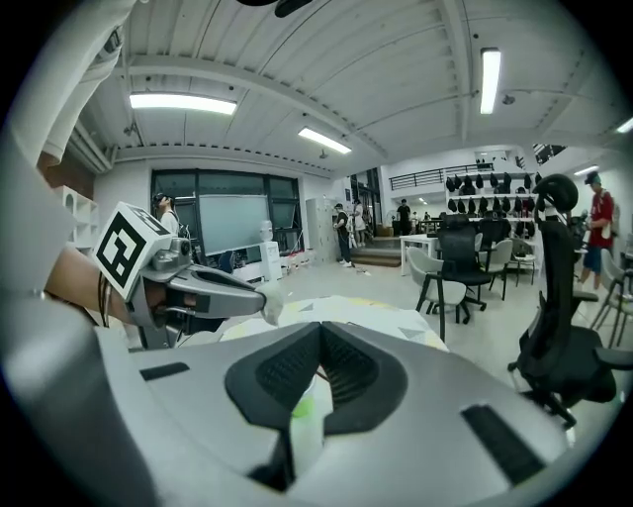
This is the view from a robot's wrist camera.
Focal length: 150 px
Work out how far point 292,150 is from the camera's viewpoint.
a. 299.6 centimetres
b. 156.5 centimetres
a

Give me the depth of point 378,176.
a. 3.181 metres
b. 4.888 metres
b

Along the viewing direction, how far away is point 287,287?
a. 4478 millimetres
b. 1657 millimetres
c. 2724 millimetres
c

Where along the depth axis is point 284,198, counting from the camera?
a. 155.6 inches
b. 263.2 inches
a

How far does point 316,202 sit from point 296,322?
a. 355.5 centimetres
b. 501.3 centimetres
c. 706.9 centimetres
a

